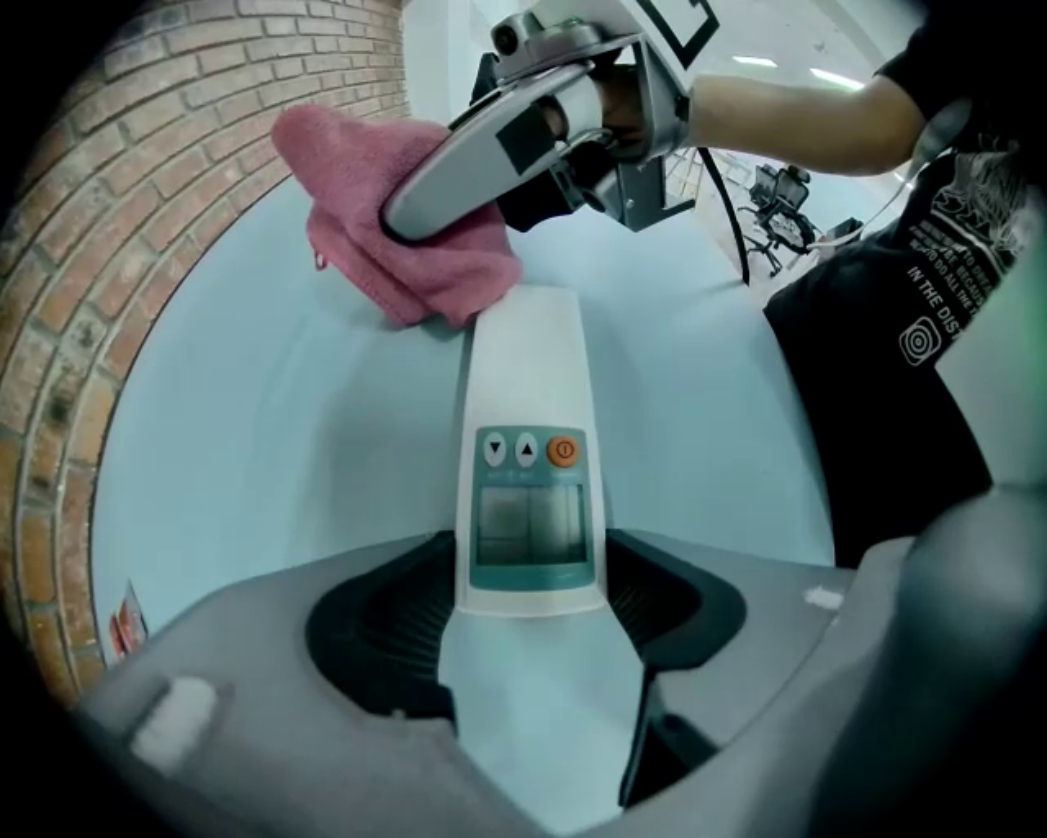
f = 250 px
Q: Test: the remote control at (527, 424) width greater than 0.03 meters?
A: yes
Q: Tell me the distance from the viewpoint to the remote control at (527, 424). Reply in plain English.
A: The remote control at (527, 424) sits 4.2 inches from the camera.
